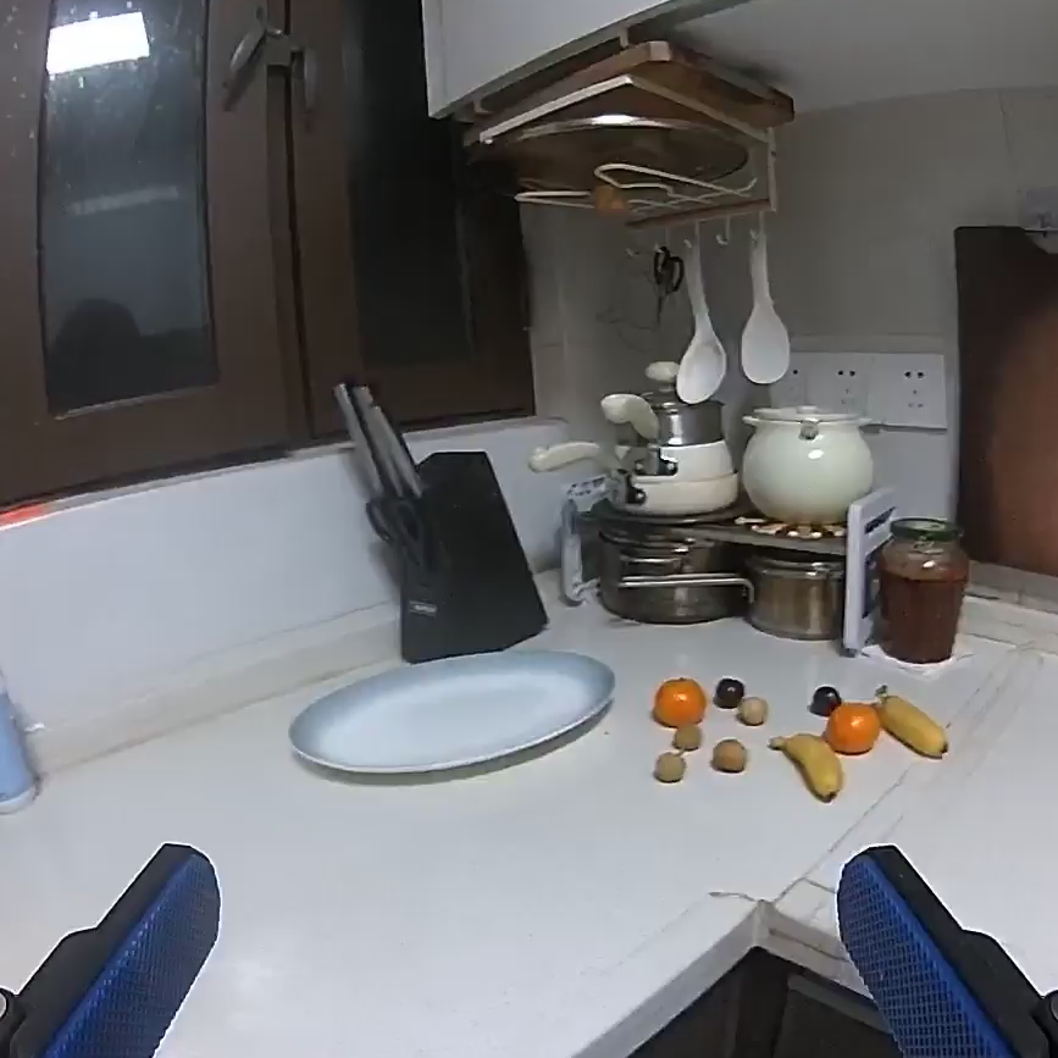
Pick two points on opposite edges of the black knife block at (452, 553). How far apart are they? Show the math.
Physical size ≈ 14.2 cm
Edge pixels: (398, 562), (520, 543)
Apparent size = √((520 - 398)² + (562 - 543)²) = 123 px
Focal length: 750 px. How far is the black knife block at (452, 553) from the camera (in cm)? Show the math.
Distance from the camera = focal length × physical size / apparent size = 750 × 14.2 / 123 = 86.6 cm
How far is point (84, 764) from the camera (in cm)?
65.8
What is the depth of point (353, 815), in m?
0.558
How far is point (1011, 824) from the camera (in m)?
0.454
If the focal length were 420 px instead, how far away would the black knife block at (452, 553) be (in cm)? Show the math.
Distance from the camera = focal length × physical size / apparent size = 420 × 14.2 / 123 = 48.5 cm
